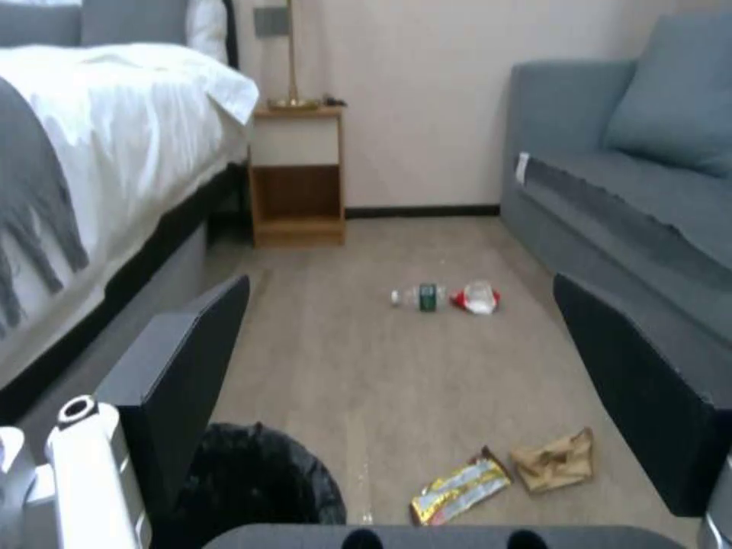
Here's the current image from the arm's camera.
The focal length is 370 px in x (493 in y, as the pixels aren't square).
Input: Estimate how far from the lens pixel (576, 184) is. [mm] Answer in a sentence.
Output: Measured from the camera, pixel (576, 184) is 1196 millimetres away.
Input: Where in the image can you see the bin? (Use "missing" if it's out of view.)
Output: (259, 477)
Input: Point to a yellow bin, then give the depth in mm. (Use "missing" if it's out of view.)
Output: missing
Input: From where this photo was taken, how far away is pixel (614, 97) in mm? Answer in a sentence.
Output: Pixel (614, 97) lies at roughly 1674 millimetres from the camera.
